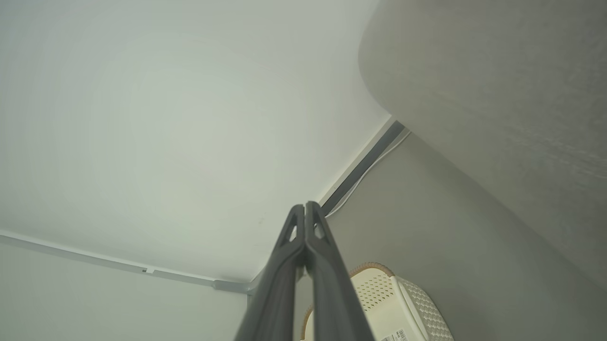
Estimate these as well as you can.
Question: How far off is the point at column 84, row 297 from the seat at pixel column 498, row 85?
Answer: ~108.4 cm.

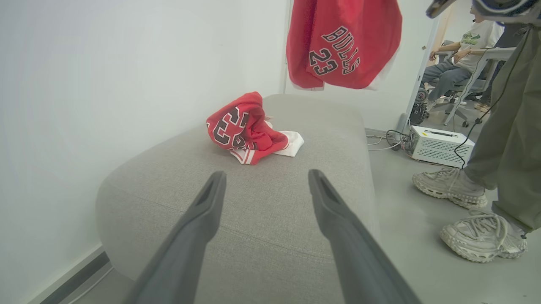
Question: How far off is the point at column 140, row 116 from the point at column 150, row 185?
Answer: ~34.1 cm.

